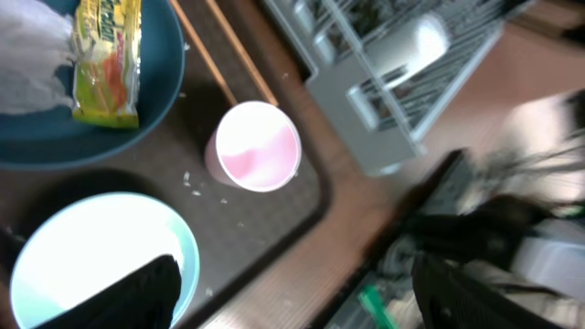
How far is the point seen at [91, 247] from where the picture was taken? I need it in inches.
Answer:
9.7 inches.
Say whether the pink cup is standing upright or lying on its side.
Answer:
The pink cup is standing upright.
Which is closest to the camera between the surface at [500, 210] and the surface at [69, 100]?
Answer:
The surface at [69, 100].
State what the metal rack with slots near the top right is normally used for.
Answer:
Holding or drying dishes
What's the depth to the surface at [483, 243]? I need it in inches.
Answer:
12.7 inches.
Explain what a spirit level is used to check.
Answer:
A spirit level is used to check whether a surface is perfectly horizontal or vertical.
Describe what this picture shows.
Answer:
A blurry view from above shows a pink cup on a dark tray, with a white plate, a dark blue bowl holding a yellow packet, two thin sticks and a metal rack nearby.
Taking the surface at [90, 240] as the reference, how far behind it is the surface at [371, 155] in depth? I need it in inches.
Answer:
5.6 inches.
